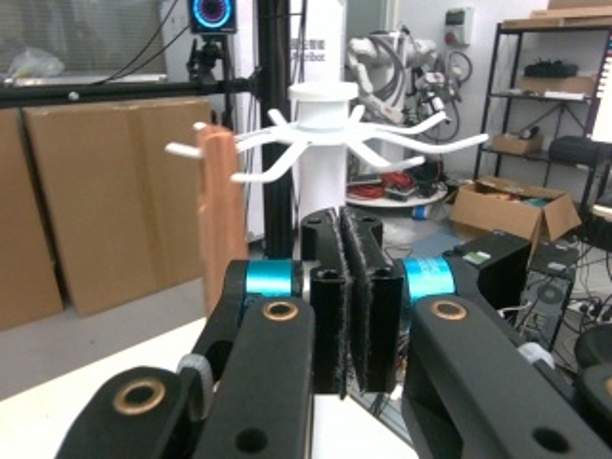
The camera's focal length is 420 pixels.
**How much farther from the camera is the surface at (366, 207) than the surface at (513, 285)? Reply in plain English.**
About 4.2 ft further away.

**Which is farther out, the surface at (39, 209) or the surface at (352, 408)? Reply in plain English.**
Probably the surface at (39, 209).

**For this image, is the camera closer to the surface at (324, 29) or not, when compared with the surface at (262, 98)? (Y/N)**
N

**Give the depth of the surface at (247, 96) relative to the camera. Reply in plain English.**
Depth: 5.5 ft.

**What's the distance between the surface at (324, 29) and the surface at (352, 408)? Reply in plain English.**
Roughly 6.7 ft in a straight line.

